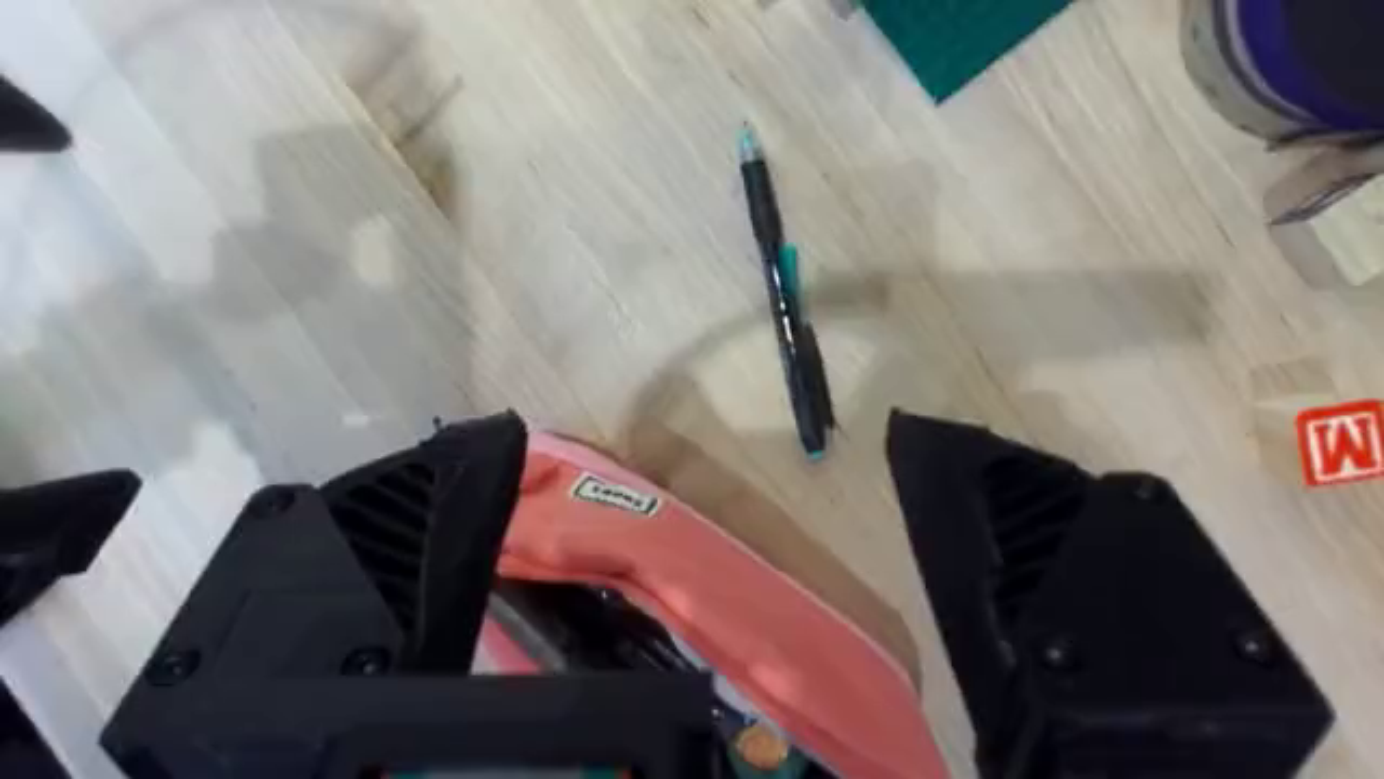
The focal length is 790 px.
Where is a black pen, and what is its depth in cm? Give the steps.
Pixel: (783, 293)
Edge pixels: (749, 123), (822, 453)
Apparent span = sqrt((822 - 749)**2 + (453 - 123)**2) = 338 px
Physical span ~ 14.6 cm
Distance from the camera = focal length * physical span / apparent span = 790 * 14.6 / 338 = 34.1 cm
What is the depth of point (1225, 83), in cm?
29.8
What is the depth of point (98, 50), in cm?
38.9
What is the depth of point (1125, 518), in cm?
13.1
